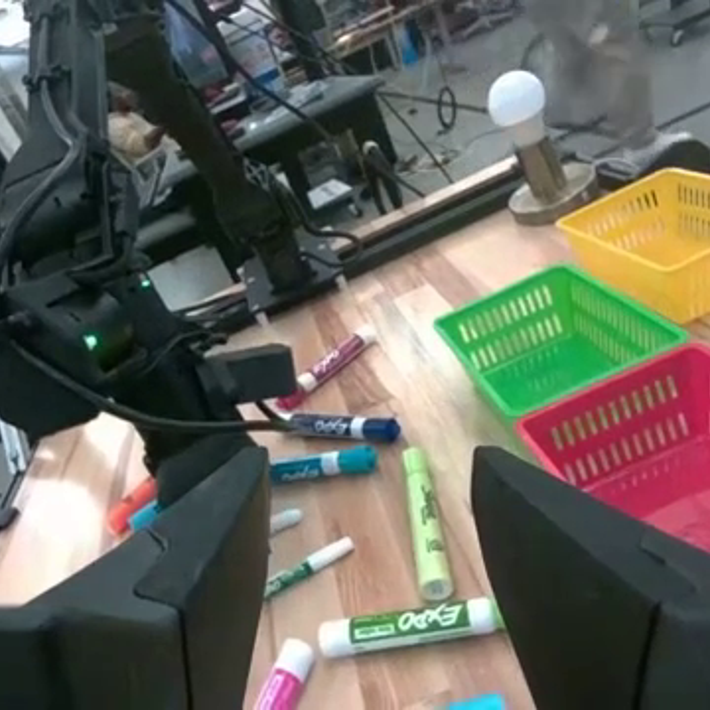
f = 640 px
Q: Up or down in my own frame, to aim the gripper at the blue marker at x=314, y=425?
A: down
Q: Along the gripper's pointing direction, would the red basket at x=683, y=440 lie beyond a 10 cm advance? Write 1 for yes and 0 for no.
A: 1
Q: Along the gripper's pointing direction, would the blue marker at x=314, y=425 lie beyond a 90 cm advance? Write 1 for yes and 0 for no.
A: 0
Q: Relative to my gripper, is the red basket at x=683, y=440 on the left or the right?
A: right
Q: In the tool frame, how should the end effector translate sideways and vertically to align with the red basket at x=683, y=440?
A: 20.5 cm to the right, then 11.8 cm down
